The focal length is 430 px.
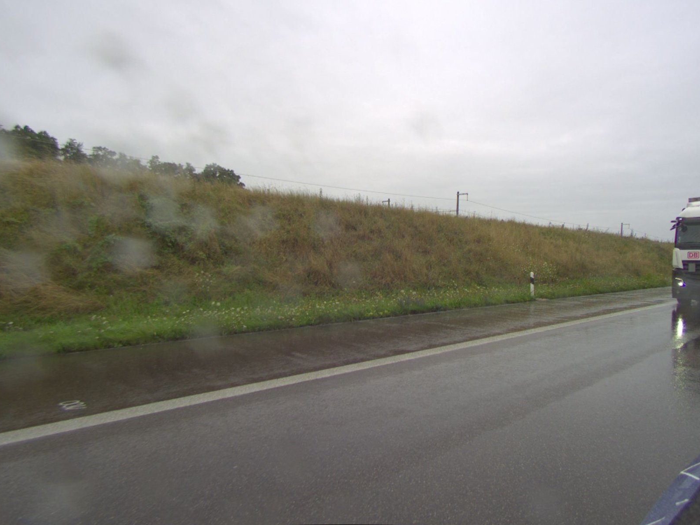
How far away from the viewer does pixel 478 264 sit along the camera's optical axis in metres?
21.3

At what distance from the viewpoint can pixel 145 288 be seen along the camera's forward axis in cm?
1110

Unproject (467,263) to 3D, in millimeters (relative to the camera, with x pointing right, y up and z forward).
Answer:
(5716, -21, 21185)

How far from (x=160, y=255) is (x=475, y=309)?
399 inches

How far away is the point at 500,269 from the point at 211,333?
58.0 ft

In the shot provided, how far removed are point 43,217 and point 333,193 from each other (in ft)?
42.1

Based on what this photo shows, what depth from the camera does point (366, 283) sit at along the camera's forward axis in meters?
16.0

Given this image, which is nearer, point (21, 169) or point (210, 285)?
point (210, 285)

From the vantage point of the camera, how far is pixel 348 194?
72.3 feet

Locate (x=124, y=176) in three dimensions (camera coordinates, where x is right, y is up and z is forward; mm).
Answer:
(-7965, 2909, 15236)

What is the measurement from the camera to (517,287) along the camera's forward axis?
18.4m

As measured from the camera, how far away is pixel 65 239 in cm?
1114

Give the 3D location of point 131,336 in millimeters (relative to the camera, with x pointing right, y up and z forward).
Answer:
(-3901, -1272, 7733)

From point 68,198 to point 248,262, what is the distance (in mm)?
5543

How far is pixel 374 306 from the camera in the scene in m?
12.0

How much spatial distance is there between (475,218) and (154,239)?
2153 cm

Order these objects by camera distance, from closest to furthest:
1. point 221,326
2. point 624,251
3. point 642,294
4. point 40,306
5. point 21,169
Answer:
point 221,326, point 40,306, point 21,169, point 642,294, point 624,251

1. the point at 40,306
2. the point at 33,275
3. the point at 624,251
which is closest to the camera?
the point at 40,306

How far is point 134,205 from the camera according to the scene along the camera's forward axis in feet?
45.1

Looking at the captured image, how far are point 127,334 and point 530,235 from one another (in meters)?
28.9

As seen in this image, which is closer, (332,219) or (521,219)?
(332,219)

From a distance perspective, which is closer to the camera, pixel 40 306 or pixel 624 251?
pixel 40 306

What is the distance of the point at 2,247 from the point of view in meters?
10.1
